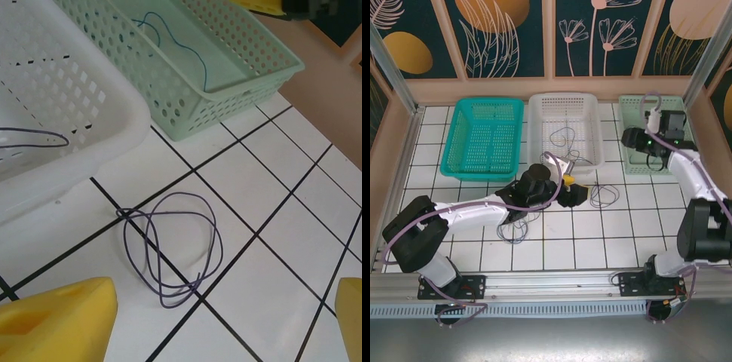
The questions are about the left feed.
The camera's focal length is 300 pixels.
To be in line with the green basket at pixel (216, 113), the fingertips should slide 10 millimetres to the left.
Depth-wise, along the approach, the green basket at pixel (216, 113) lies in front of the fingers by 290 millimetres.
